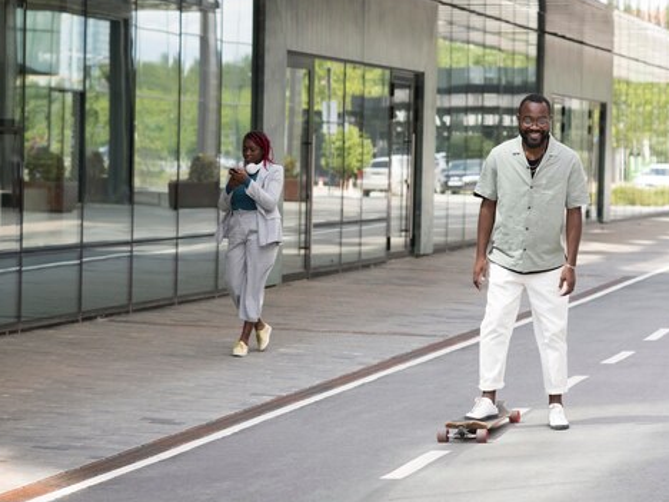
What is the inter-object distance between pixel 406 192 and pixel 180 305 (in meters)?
9.74

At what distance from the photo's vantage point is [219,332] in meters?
17.0

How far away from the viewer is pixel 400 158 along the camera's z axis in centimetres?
2859

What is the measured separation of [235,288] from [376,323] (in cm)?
340

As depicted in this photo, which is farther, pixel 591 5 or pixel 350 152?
pixel 591 5

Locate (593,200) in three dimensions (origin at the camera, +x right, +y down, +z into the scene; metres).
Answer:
(6.25, -1.20, 44.31)

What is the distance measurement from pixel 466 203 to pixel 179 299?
13414mm

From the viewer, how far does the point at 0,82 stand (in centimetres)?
1625

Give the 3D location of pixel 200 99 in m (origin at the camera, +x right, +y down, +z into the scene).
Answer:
(-1.49, -1.69, 20.48)

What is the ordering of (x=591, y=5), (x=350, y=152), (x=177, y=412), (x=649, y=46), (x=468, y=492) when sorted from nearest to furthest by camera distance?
1. (x=468, y=492)
2. (x=177, y=412)
3. (x=350, y=152)
4. (x=591, y=5)
5. (x=649, y=46)

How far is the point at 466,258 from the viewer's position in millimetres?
29562

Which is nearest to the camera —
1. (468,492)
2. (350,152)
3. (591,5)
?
(468,492)

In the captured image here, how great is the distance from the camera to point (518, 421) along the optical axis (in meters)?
11.2

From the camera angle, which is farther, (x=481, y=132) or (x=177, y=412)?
(x=481, y=132)

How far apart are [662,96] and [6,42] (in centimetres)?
3784

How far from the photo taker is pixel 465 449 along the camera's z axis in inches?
404

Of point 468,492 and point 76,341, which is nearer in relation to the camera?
point 468,492

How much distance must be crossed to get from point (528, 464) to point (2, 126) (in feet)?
26.5

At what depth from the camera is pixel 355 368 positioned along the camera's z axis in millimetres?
14232

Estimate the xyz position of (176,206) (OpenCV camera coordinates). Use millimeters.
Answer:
(-1708, -479, 19842)

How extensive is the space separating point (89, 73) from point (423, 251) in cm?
1259

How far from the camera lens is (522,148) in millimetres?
10832

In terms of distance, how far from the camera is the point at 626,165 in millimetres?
47588
